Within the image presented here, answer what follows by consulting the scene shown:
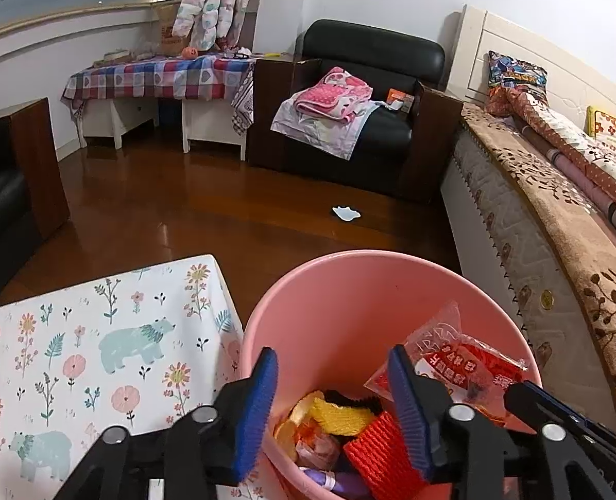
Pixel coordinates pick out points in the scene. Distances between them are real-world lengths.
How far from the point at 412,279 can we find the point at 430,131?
1139 mm

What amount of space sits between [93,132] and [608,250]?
2431 millimetres

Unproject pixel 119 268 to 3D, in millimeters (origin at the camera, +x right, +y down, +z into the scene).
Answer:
(-633, 50, 928)

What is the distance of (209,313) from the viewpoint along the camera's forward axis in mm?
237

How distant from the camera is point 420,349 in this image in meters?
0.17

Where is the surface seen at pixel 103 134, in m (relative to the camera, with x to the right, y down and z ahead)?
(-1.307, -0.752, 1.617)

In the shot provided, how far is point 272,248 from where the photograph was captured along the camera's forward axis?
108.3 cm

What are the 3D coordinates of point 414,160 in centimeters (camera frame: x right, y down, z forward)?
(45.3, -39.7, 128.9)

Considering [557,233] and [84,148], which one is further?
[84,148]

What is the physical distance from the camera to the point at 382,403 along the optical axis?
370mm

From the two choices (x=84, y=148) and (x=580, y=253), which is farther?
(x=84, y=148)

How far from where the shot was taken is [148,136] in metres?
1.82

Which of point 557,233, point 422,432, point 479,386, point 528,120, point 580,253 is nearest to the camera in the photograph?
point 422,432

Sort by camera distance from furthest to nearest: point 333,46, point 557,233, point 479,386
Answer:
point 333,46, point 557,233, point 479,386

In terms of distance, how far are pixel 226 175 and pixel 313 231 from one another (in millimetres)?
581

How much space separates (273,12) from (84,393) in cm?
206.3

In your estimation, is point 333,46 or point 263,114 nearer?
point 263,114

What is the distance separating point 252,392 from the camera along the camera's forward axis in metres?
0.09

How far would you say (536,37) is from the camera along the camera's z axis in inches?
46.38

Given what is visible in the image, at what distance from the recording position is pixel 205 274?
263mm

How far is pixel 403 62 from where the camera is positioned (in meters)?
1.47

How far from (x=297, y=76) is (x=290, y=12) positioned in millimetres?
713

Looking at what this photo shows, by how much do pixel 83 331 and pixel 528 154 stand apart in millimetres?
1147
